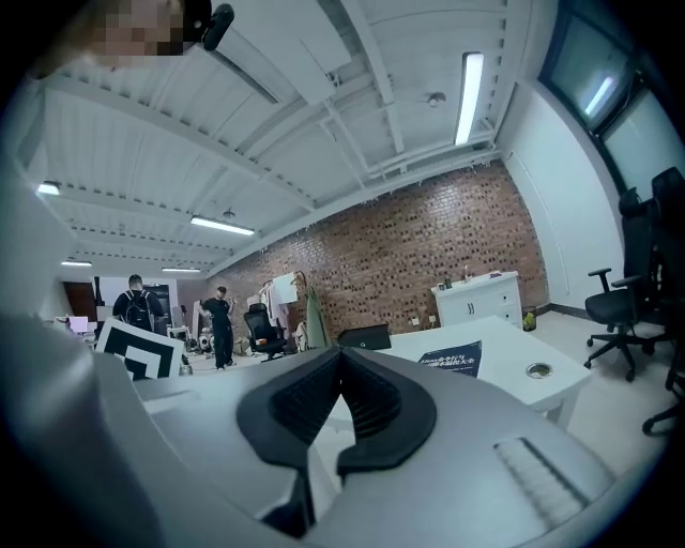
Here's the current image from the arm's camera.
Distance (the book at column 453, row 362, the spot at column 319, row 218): 2.88 m
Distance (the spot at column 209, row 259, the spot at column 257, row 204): 3.13 m
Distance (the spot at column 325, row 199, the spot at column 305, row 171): 0.81 m
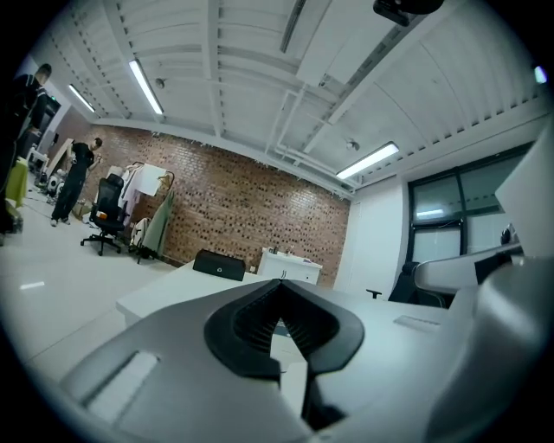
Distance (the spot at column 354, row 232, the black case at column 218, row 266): 2.82 m
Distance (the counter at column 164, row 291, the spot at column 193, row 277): 0.17 m
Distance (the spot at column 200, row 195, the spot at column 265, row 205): 1.21 m
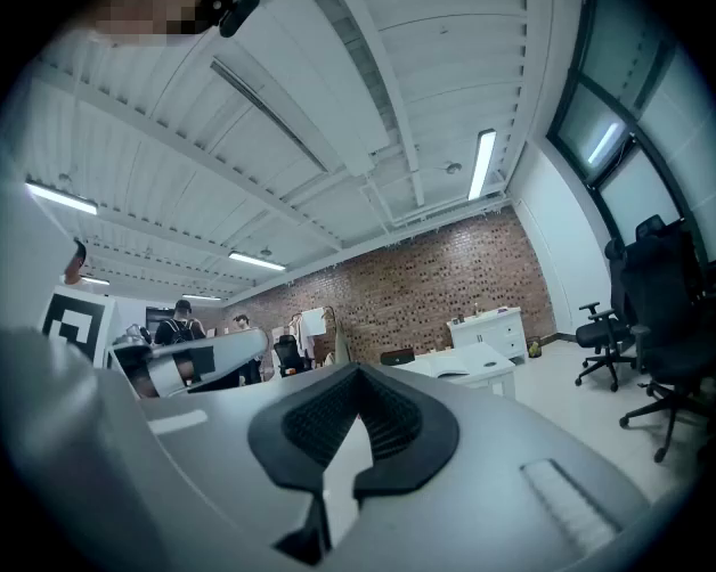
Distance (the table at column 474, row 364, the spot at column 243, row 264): 4.37 m
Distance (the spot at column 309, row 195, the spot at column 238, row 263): 2.54 m
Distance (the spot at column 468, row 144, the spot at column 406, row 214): 1.33 m
